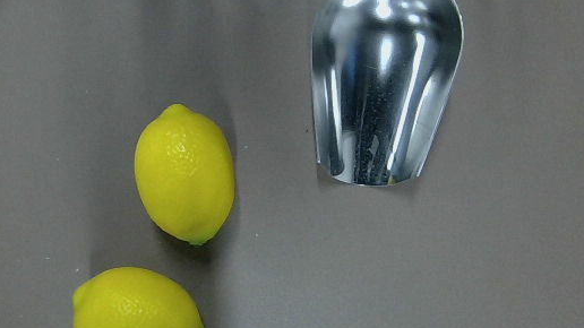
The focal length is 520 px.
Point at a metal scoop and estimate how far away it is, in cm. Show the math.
Pixel: (385, 88)
Edges: (315, 24), (462, 24)
Span in the image = 462 − 315 = 147 px
Physical span ≈ 9.3 cm
Distance = focal length × physical span ÷ span in the image = 520 × 9.3 ÷ 147 = 32.9 cm
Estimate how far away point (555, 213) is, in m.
0.37
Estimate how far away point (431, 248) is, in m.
0.37
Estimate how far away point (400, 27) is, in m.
0.34
